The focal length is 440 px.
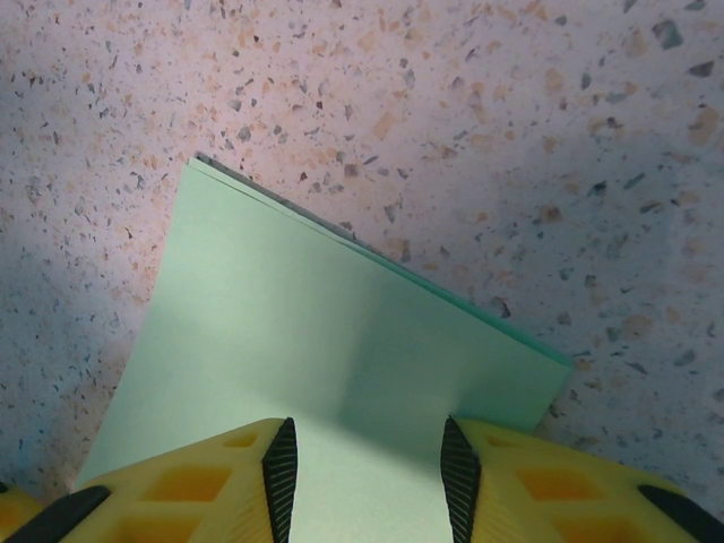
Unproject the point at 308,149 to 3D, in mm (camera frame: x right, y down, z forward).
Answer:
(-12, -28, 98)

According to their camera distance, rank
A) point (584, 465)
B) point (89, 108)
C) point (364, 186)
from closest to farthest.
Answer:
1. point (584, 465)
2. point (364, 186)
3. point (89, 108)

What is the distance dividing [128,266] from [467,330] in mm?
96

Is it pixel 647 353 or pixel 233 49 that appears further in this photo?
pixel 233 49

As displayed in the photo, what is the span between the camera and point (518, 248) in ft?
0.273

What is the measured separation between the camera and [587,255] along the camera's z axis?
3.09 inches

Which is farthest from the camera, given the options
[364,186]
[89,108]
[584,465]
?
[89,108]

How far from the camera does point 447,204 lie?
0.286ft

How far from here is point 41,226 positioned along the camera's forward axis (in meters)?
0.139

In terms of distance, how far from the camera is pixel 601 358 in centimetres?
8.0

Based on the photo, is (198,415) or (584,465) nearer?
(584,465)

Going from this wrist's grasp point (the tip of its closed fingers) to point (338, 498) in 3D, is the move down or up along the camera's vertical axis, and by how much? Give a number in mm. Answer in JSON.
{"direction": "down", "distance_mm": 20}

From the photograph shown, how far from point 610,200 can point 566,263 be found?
0.042 feet

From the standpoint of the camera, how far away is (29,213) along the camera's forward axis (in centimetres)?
14.0

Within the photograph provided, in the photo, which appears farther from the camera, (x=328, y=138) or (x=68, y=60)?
(x=68, y=60)

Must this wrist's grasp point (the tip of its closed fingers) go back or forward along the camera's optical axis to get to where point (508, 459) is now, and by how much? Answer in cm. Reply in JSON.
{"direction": "back", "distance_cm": 2.2}

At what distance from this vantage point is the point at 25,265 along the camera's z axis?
0.145 m

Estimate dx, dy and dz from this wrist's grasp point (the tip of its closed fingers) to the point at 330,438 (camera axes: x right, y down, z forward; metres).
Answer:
(-0.009, 0.005, 0.014)

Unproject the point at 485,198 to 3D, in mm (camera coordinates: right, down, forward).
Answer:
(23, -15, 84)

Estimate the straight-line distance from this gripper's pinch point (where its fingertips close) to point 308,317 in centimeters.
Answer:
3.1

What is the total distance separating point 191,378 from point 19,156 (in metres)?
0.091

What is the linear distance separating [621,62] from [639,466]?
0.233 feet

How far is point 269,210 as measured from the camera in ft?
0.341

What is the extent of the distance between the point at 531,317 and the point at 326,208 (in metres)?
0.048

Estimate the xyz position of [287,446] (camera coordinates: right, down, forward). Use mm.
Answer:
(-15, 34, 88)

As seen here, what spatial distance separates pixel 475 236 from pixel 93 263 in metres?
0.112

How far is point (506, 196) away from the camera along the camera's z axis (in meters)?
0.083
